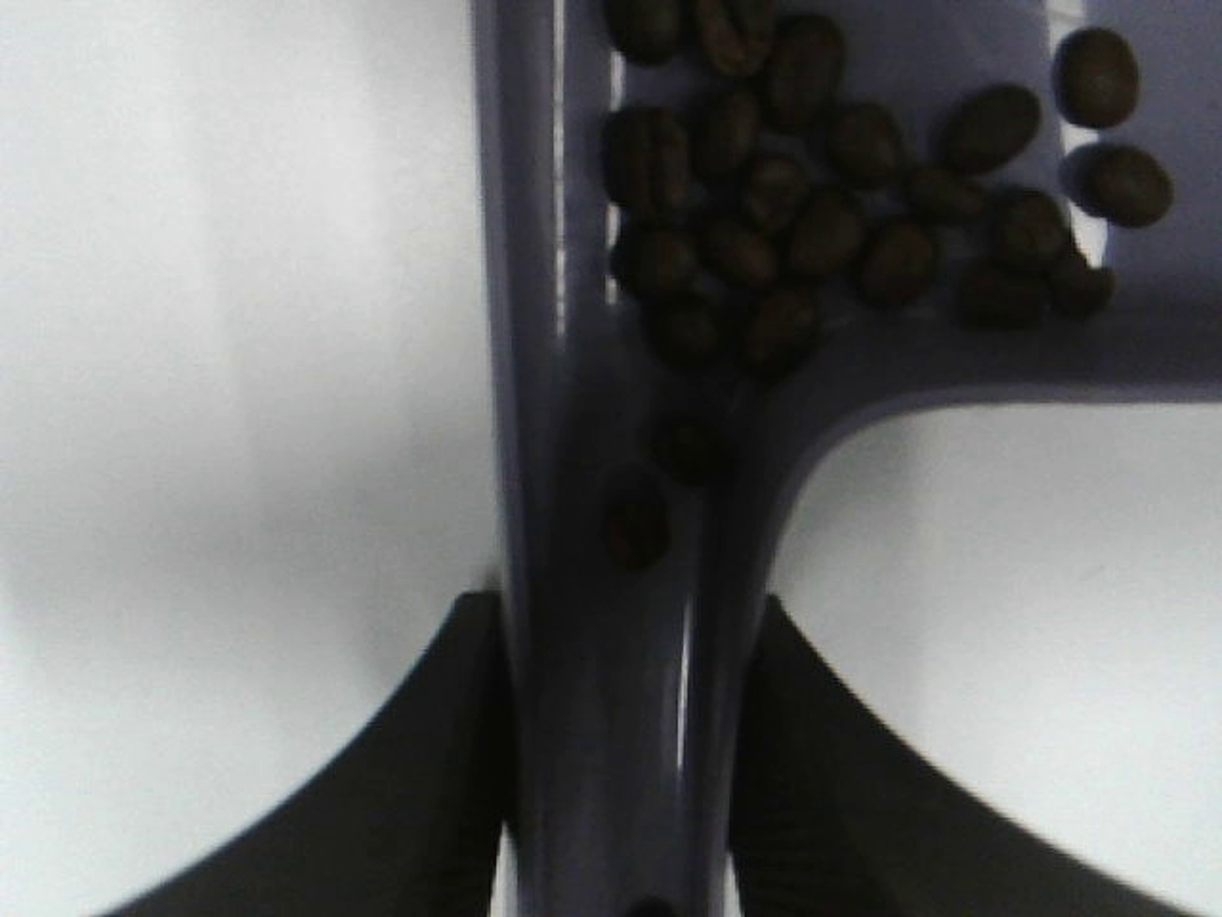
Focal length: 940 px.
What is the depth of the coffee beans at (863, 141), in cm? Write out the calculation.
True size ~ 1.1 cm
Edge pixels: (856, 102), (873, 190)
Size in pixels = sqrt((873 - 856)**2 + (190 - 102)**2) = 90 px
Depth = focal length * true size / size in pixels = 940 * 1.1 / 90 = 11.5 cm
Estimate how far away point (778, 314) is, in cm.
11.9
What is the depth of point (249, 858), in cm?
6.7
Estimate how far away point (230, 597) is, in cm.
13.5
